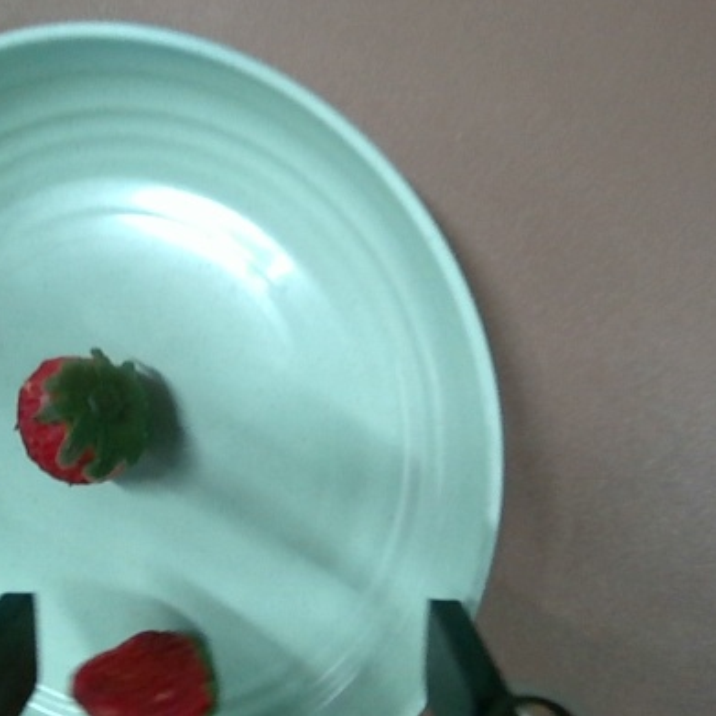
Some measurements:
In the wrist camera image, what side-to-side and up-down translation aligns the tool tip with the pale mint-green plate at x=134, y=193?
left 0.026 metres, up 0.106 metres
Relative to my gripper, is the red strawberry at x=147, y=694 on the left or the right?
left
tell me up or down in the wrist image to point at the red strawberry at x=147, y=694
down
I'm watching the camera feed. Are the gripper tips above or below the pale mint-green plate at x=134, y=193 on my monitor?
below
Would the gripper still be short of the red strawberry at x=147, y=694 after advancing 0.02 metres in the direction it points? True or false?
false
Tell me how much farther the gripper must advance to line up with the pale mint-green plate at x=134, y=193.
around 0.024 metres
